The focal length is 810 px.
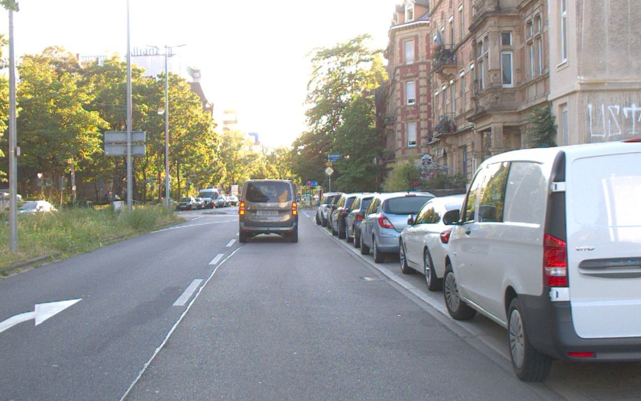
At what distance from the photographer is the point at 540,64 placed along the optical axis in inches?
1214

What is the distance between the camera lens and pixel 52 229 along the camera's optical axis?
74.1ft

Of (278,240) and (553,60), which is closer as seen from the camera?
(278,240)

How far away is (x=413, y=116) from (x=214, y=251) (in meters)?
53.5

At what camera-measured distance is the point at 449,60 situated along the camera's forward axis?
48085 millimetres

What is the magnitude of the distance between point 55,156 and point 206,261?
2006 inches

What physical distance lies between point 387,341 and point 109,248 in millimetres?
14106

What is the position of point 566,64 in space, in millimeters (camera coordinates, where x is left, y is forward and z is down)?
(-8118, 26990, -4272)

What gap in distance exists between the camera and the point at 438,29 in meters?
52.1

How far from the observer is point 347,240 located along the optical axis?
26102 mm

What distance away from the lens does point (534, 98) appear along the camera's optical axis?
3088 cm

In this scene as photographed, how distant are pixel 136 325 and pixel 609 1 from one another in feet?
70.7

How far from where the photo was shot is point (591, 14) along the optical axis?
85.0 feet

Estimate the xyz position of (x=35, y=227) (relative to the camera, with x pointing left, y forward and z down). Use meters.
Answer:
(7.97, 22.16, 0.73)

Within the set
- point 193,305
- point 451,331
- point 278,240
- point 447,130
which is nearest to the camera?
point 451,331

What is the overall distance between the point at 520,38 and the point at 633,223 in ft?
94.8

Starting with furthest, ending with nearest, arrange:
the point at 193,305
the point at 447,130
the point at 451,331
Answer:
the point at 447,130 > the point at 193,305 > the point at 451,331

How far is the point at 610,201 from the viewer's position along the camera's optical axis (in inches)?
237

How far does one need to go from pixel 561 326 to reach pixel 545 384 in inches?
34.0

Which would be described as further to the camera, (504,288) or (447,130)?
(447,130)

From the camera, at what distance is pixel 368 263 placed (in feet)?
58.4

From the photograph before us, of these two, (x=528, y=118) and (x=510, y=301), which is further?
(x=528, y=118)

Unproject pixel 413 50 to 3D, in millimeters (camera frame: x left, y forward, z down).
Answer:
(-8284, 72476, -12815)
